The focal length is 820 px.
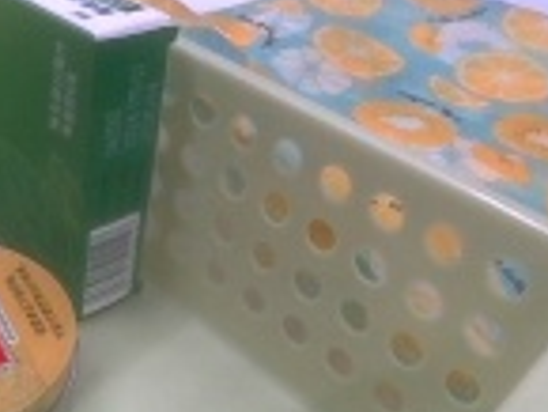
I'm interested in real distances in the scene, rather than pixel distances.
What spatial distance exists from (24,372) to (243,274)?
0.068 metres

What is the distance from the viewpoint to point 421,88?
421 mm

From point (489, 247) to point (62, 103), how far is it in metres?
0.110

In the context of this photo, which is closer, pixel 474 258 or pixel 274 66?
pixel 474 258

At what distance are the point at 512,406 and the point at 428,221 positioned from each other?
66mm

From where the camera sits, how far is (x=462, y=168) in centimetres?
36.0

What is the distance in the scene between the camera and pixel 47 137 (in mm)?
218

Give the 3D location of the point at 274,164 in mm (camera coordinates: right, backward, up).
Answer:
(-1, -216, 11)

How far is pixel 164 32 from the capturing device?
21.0cm

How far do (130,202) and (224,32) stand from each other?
0.223m

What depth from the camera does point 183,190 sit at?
24.0 cm

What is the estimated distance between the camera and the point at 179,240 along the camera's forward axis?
0.811ft

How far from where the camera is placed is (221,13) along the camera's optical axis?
46.1cm

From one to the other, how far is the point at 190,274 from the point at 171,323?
0.016 meters

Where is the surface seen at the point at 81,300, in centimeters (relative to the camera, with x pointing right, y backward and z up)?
(-5.7, -23.9, -2.8)

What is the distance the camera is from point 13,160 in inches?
9.12

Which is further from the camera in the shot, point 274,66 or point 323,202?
point 274,66

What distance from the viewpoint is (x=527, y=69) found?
45.7 centimetres

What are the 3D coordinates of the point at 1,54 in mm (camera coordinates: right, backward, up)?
(-76, -220, 42)

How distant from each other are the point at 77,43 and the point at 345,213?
79mm
